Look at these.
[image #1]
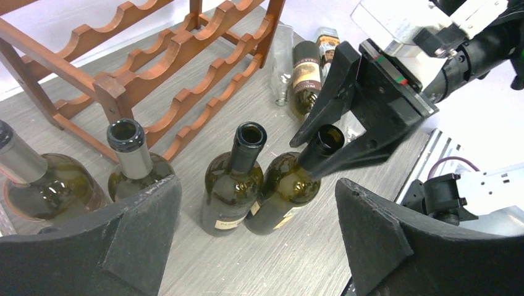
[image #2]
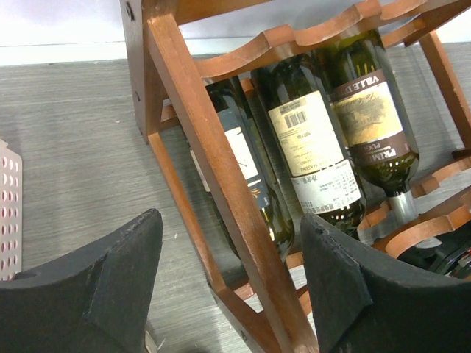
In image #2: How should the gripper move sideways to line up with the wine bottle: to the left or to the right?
Right
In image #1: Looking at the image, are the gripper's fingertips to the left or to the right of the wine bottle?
Right
